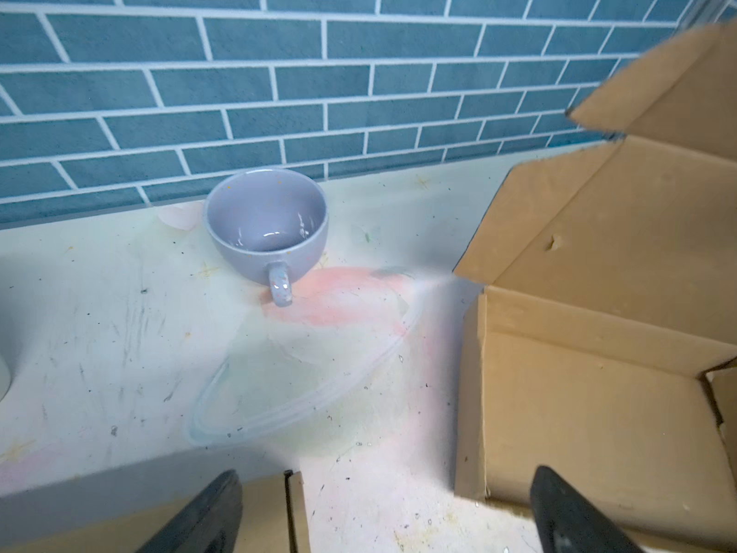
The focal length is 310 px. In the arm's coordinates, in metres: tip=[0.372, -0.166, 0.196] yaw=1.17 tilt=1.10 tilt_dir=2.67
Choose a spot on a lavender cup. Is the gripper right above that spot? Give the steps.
Lavender cup: pixel (266, 225)
Where the gripper would land: (346, 520)
Offset right in the image ~ -0.114 m
Offset up in the image ~ 0.273 m
Image right, in the arm's axes = (cos(yaw), sin(yaw)) = (cos(1.17), sin(1.17)) = (0.390, 0.921)
Image up, in the arm's axes = (-sin(yaw), cos(yaw)) = (-0.921, 0.390)
Move = offset right * image right + offset up * image up = -0.114 * (0.390, 0.921) + 0.273 * (-0.921, 0.390) = (-0.296, 0.001) m
Goal = tip + move = (0.372, -0.166) + (-0.296, 0.001) = (0.076, -0.165) m
Length of the move = sqrt((-0.296)**2 + 0.001**2) = 0.296 m
Lined up (within 0.02 m)? 0.296 >= 0.02, so no
